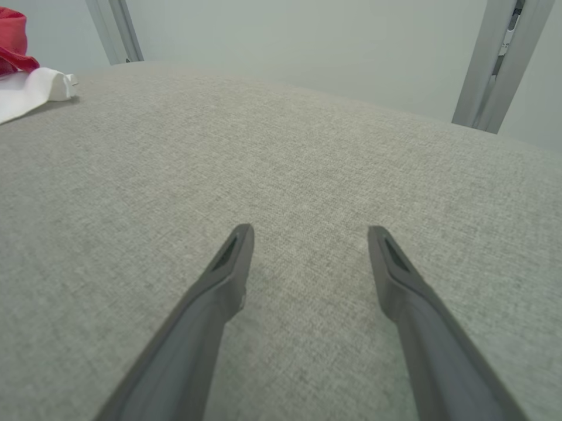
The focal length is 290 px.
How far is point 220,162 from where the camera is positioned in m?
0.174

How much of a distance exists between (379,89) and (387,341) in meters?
0.543

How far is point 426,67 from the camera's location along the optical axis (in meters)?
0.463

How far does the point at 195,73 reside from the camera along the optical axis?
340 mm

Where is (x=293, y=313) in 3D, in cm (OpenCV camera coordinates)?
(0.4, 3.5, 9.8)

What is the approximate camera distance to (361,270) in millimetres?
109

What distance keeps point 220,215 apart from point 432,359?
0.104 m

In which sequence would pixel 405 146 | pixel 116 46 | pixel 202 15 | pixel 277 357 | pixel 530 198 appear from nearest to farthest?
pixel 277 357 → pixel 530 198 → pixel 405 146 → pixel 202 15 → pixel 116 46

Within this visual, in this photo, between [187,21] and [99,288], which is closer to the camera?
[99,288]

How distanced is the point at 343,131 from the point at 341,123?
0.016m

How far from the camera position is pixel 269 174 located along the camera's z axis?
0.530 ft

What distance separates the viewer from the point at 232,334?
0.095 m

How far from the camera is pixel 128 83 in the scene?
32.4 centimetres

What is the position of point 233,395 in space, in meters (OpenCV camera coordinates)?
(-0.013, 0.052, 0.082)

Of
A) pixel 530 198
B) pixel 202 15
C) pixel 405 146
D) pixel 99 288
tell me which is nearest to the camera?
pixel 99 288

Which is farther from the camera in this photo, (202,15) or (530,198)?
(202,15)

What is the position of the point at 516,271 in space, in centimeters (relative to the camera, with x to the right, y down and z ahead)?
(9.0, 2.4, 10.3)

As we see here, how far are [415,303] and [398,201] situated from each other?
7.7 centimetres

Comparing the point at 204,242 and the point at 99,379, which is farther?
the point at 204,242

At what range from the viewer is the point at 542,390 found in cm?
7.4

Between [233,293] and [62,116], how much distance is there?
26.5 centimetres

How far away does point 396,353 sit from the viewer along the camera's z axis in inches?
3.35

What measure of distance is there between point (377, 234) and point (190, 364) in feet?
0.221
